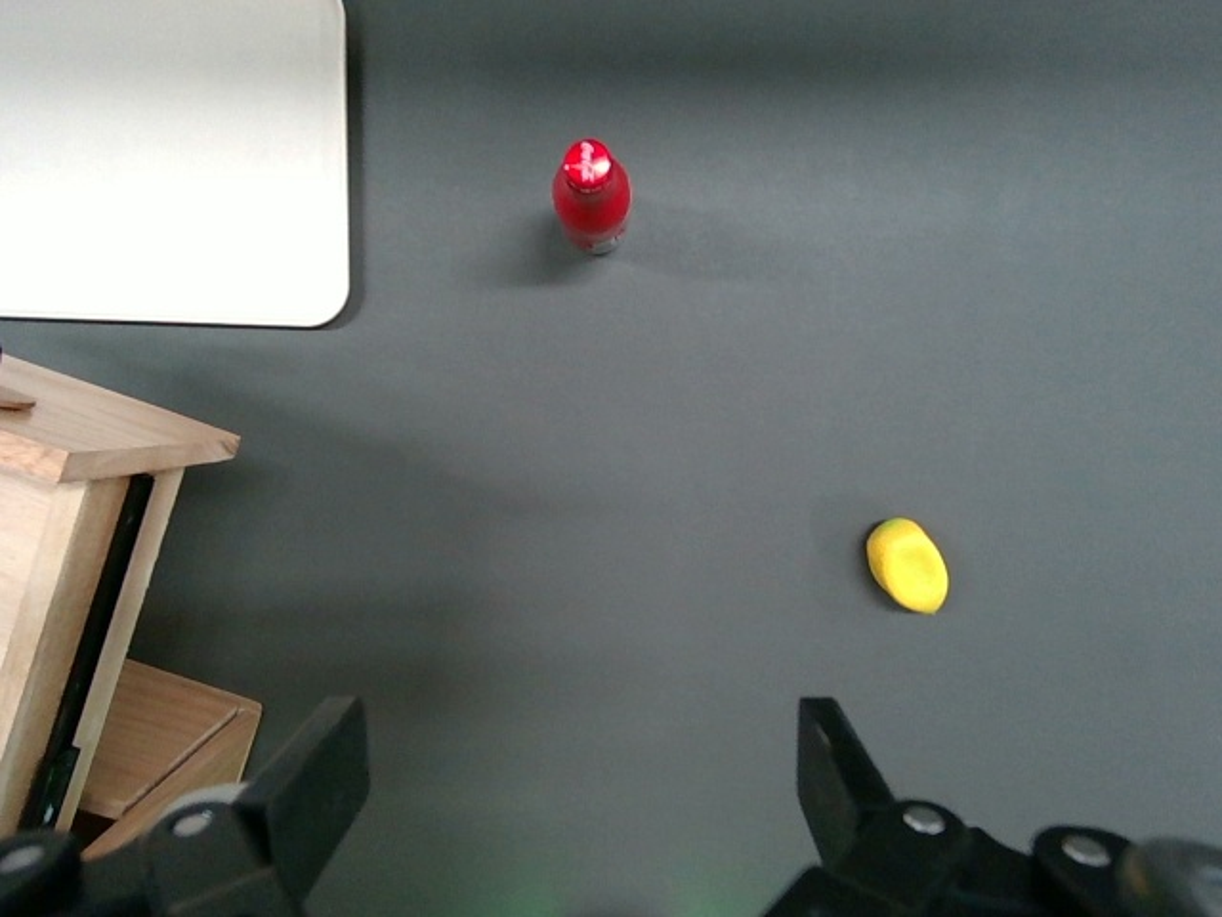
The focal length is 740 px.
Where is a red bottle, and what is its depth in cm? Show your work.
Position in the image: (592, 191)
Opposite edges: (552, 195), (631, 195)
Span in the image = 631 - 552 = 79 px
Real span ≈ 5.1 cm
Depth = focal length × real span / span in the image = 740 × 5.1 / 79 = 47.8 cm
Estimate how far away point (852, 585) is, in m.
0.642
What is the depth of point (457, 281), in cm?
59.9
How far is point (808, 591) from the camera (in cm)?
64.2
